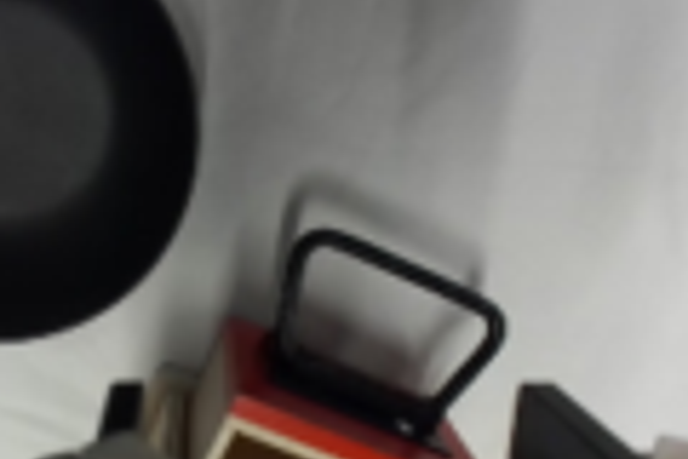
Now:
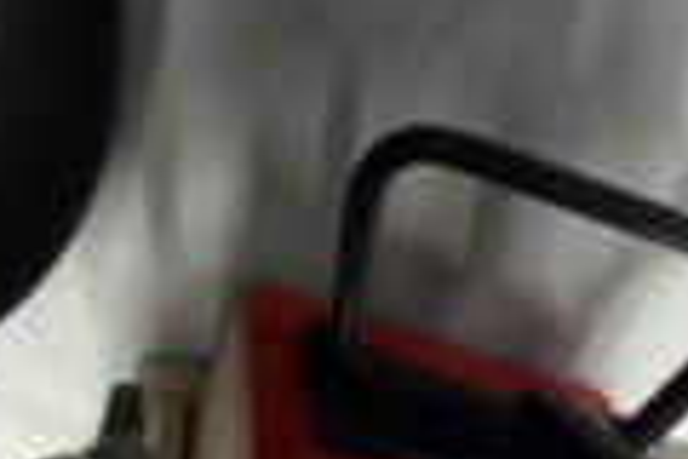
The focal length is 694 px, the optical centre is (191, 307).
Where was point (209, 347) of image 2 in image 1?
[201, 361]
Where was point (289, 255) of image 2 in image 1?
[254, 303]
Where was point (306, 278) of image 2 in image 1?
[263, 318]
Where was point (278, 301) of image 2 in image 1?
[246, 328]
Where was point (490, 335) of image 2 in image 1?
[370, 361]
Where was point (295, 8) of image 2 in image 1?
[264, 169]
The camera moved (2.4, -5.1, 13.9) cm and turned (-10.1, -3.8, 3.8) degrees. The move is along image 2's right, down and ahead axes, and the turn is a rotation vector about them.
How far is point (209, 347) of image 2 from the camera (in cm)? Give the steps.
In image 1: (201, 361)
Lens distortion: small
With the camera's turn undone = (201, 361) rotated by (10.1, 3.8, -3.8) degrees = (247, 236)
Parallax in y = 236 − 347 = -111 px
Pixels from centre = 236 − 307 = -71 px
Depth = (focal length × move down − pixels from centre × move ahead) / parallax = (694 × (-5.1) − (-71) × 13.9) / (-111) = (-3539.4 − (-986.9)) / (-111) = -2552.5 / (-111) = 23.0 cm
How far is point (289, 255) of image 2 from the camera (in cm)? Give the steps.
In image 1: (254, 303)
Lens distortion: small
With the camera's turn undone = (254, 303) rotated by (10.1, 3.8, -3.8) degrees = (298, 173)
Parallax in y = 173 − 255 = -82 px
Pixels from centre = 173 − 307 = -134 px
Depth = (focal length × move down − pixels from centre × move ahead) / parallax = (694 × (-5.1) − (-134) × 13.9) / (-82) = (-3539.4 − (-1862.6)) / (-82) = -1676.8 / (-82) = 20.4 cm
